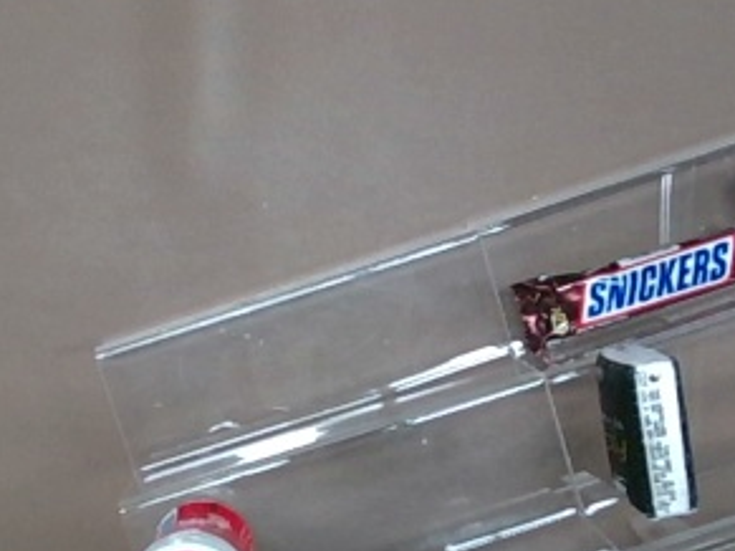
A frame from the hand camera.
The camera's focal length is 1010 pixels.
camera range to the surface at (238,302):
562 mm
camera range to the surface at (572,476):
578 mm
camera range to the surface at (195,433):
564 mm
camera range to the surface at (226,307):
562 mm
camera range to the surface at (246,112):
565 mm
camera range to the surface at (99,248):
560 mm
